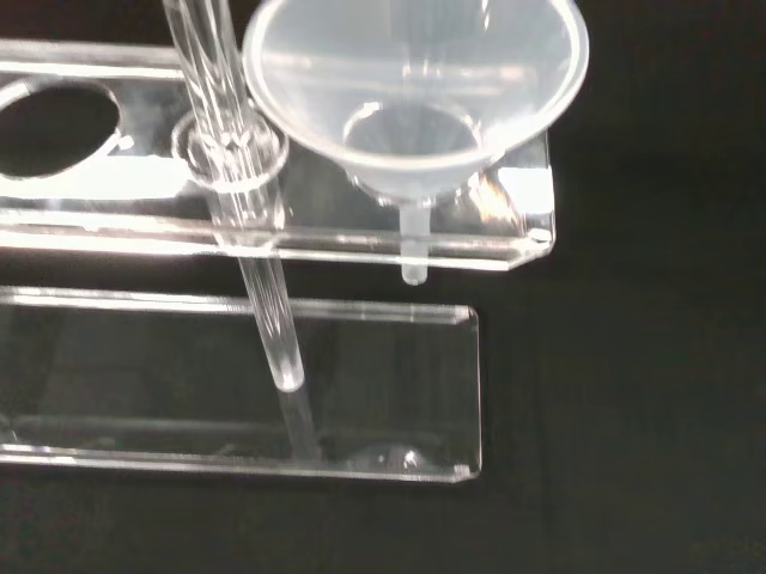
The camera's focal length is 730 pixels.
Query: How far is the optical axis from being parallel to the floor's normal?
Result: approximately 32°
